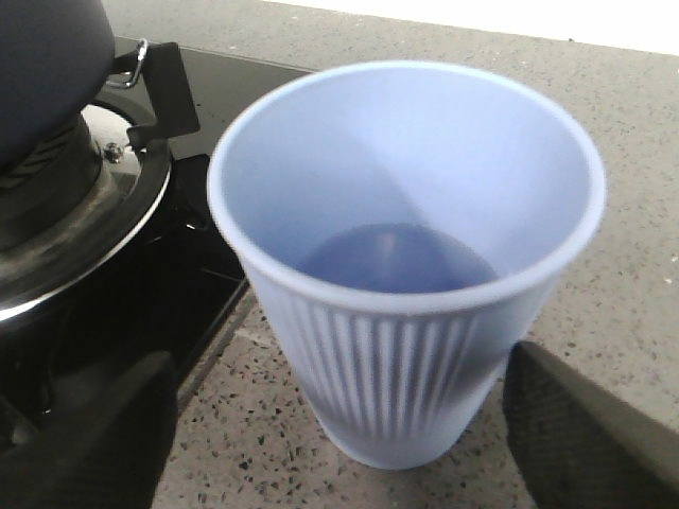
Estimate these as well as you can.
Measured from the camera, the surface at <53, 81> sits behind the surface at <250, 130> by 6.1 cm.
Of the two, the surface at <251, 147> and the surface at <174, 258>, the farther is the surface at <174, 258>.
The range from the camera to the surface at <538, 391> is 9.5 cm.
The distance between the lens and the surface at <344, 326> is 9.2 cm.
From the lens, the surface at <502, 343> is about 10.5 cm away.
